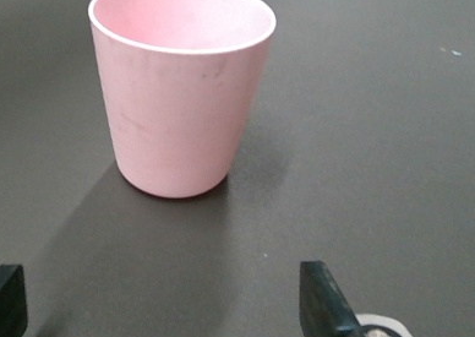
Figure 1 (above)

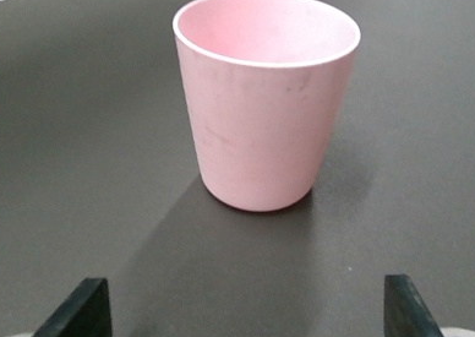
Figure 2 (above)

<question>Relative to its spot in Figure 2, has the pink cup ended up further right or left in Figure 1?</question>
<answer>left</answer>
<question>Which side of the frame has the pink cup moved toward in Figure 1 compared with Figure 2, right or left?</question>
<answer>left</answer>
